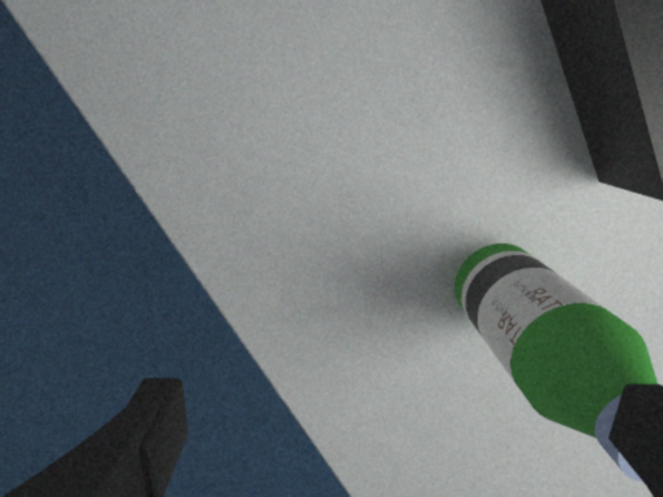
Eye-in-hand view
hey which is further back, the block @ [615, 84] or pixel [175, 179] pixel [175, 179]
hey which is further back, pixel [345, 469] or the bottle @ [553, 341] pixel [345, 469]
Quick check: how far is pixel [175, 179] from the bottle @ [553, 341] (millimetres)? 211 mm
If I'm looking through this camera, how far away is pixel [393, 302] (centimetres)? 28.5 cm
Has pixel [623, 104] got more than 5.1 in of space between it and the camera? yes
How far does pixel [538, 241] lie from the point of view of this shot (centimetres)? 27.6 cm
